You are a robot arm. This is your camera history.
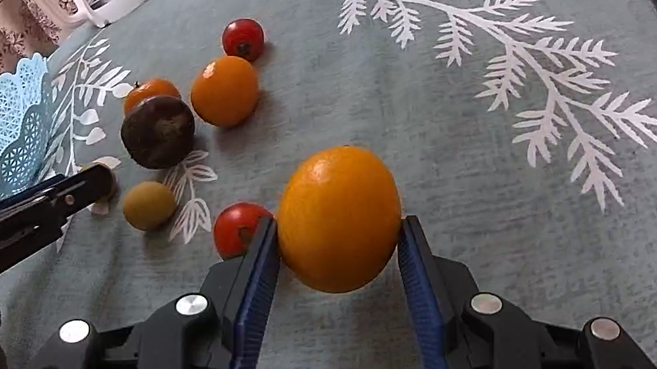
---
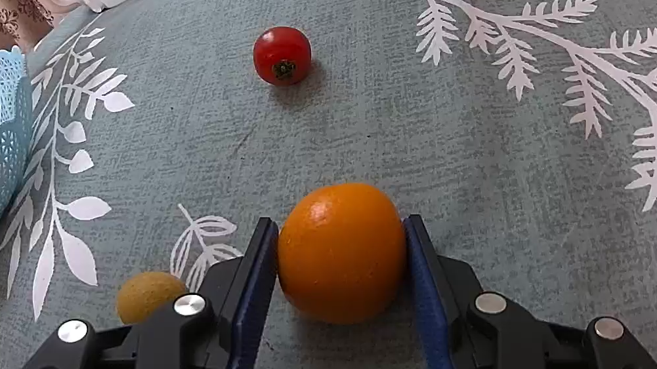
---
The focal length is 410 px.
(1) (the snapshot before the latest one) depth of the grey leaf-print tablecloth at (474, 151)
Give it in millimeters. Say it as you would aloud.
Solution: one hundred fifty-five millimetres
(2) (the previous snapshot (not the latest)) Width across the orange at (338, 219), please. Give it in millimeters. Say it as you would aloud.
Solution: thirty-six millimetres
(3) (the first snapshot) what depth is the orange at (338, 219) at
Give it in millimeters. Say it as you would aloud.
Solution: one hundred four millimetres
